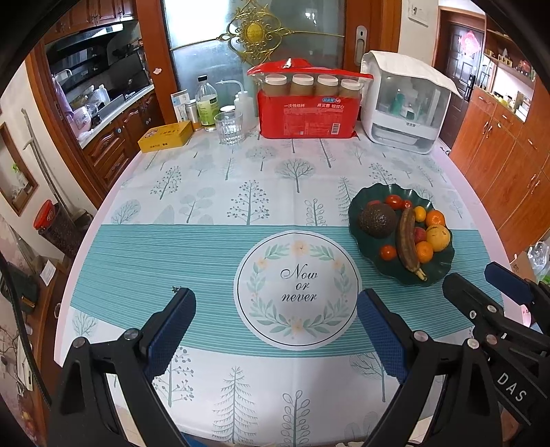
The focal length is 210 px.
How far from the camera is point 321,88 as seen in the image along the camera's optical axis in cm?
44.1

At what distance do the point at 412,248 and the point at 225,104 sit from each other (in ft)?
2.25

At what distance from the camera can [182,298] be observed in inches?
3.77

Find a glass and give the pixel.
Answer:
(230, 128)

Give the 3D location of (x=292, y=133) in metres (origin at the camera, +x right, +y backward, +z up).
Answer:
(0.054, -0.556, 0.284)

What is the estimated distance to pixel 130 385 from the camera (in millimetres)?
42

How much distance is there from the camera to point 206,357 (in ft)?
0.84

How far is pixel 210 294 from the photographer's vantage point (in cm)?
31.5

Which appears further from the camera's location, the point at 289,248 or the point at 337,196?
the point at 337,196

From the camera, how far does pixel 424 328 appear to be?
0.26 m

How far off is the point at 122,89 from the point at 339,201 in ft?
6.79

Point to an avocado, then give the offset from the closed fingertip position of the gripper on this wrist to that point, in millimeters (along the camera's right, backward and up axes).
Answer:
(377,220), offset (176, -195, 56)

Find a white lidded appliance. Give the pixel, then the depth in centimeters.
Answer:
(405, 103), 43.5 centimeters

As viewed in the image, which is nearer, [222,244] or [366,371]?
[366,371]

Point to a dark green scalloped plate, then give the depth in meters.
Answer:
(443, 268), 0.291 meters

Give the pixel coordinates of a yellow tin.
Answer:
(165, 136)

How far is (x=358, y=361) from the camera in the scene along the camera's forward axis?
244 millimetres

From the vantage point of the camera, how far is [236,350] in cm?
26.4

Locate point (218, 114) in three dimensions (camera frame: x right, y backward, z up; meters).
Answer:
(-0.171, -0.567, 0.366)

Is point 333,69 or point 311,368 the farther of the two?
point 333,69

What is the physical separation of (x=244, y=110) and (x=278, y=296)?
540 millimetres

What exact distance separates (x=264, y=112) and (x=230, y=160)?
0.16m

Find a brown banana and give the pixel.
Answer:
[407, 242]
